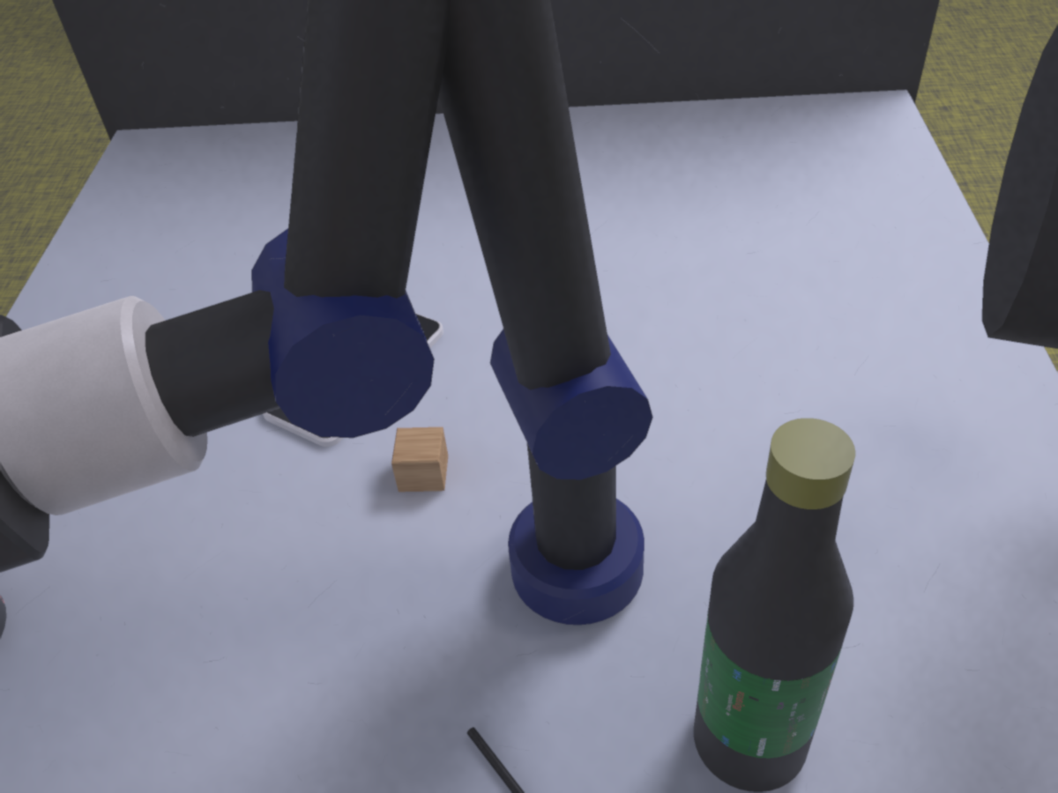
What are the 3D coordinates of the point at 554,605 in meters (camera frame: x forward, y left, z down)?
(0.558, -0.014, 0.120)

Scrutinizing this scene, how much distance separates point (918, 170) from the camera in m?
0.879

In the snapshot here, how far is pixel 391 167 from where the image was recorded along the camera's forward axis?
0.335 m

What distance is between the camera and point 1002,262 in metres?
0.342

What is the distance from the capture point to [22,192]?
84.24 inches

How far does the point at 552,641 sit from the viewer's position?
56.6cm

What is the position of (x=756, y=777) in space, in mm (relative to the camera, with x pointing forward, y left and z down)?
(485, -114, 190)

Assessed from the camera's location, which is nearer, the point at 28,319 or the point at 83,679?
the point at 83,679

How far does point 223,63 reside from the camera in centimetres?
96.8

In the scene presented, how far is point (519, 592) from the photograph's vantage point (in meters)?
0.579

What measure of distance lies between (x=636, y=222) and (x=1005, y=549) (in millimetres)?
407

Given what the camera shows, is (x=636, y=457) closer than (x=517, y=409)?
No

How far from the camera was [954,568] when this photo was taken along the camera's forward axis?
583 mm

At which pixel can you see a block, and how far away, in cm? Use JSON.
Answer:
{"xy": [420, 459], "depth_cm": 63.0}

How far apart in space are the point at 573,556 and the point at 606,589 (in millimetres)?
26

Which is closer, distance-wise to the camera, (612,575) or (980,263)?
(612,575)

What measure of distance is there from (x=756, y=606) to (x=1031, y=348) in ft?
1.422

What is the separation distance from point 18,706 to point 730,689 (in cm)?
40.4
